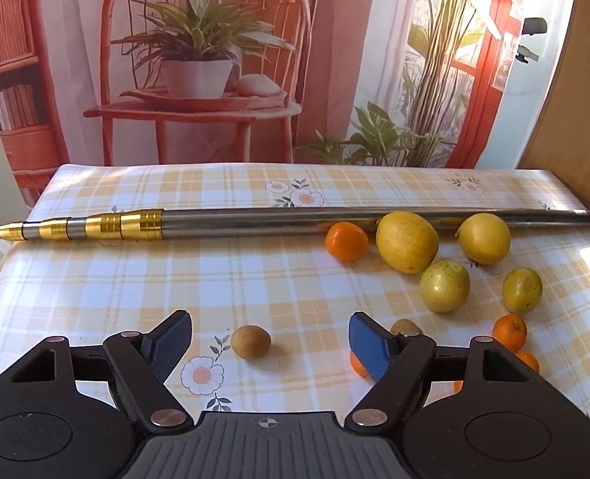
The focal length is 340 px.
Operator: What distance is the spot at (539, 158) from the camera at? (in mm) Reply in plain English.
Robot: Measured from the camera, the spot at (539, 158) is 612 mm away.
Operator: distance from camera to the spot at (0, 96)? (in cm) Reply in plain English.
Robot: From the viewpoint of this photo, the spot at (0, 96) is 49.7 cm away.
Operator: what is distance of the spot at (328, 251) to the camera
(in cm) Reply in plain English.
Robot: Relative to the camera, the spot at (328, 251) sits at a depth of 31.3 cm.
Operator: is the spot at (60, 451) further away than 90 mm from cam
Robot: Nope.
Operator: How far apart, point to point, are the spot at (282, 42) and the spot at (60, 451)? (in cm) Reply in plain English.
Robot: Straight-line distance, the spot at (282, 42) to the spot at (60, 451): 67.5 cm.
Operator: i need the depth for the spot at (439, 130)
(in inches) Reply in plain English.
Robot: The spot at (439, 130) has a depth from the camera of 28.8 in.
